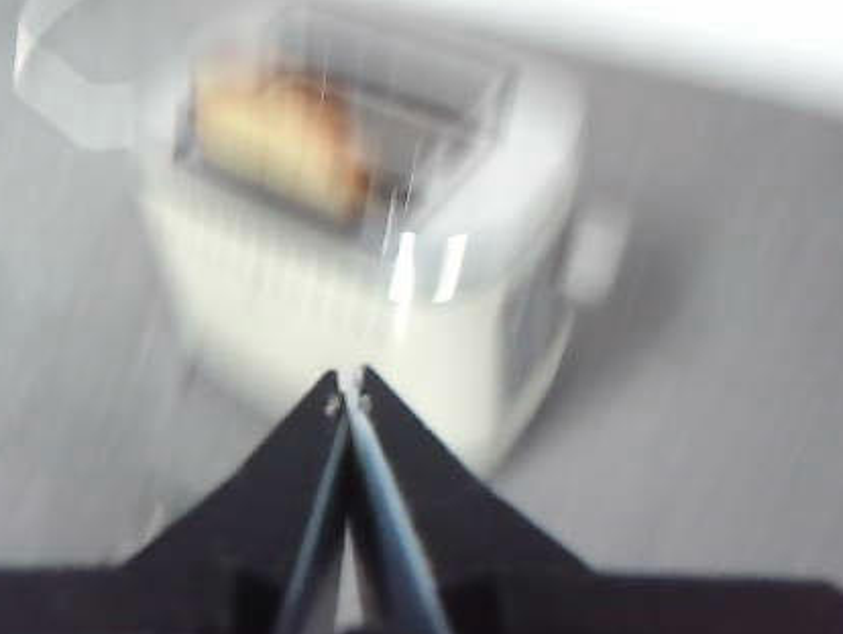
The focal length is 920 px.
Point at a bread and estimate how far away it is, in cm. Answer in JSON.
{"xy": [267, 127], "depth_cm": 48.8}
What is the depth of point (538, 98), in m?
0.48
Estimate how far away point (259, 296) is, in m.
0.54
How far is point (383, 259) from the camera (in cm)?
43.8
